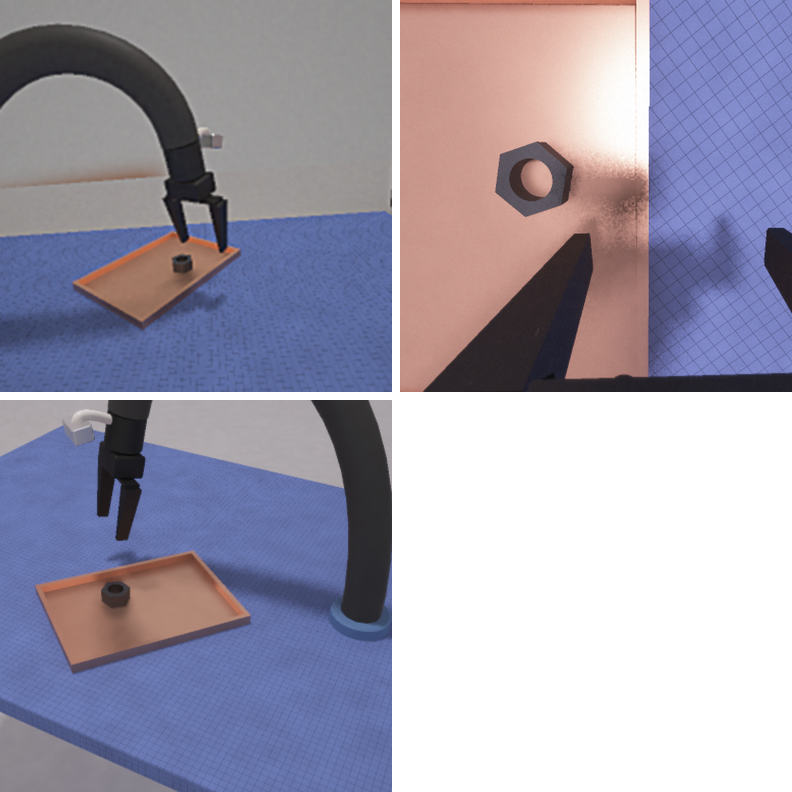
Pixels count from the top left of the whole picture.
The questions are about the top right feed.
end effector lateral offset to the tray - Left 14.3 centimeters
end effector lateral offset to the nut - Left 9.2 centimeters
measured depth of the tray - 23.3 centimeters
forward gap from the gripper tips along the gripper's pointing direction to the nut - 6.9 centimeters
